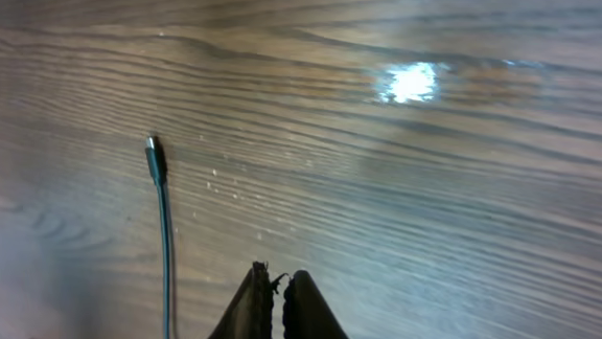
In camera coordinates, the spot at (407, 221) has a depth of 6.7 in.
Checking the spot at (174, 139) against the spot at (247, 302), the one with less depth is the spot at (247, 302).
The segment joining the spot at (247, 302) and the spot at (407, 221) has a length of 4.6 in.
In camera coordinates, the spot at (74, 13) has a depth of 8.5 in.
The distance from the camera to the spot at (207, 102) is 7.7 in.
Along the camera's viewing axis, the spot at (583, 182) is 5.4 in out.
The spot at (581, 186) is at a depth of 5.5 in.
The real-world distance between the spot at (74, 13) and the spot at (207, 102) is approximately 4.7 in.
